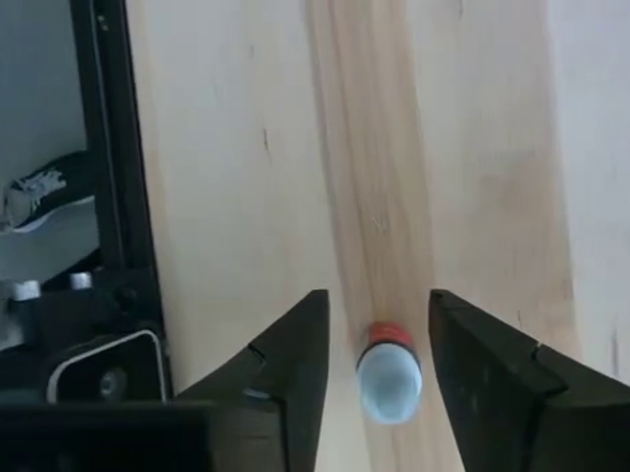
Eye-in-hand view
finger-to-white cap seen at (389, 368) gap (centimetres) = 1.7
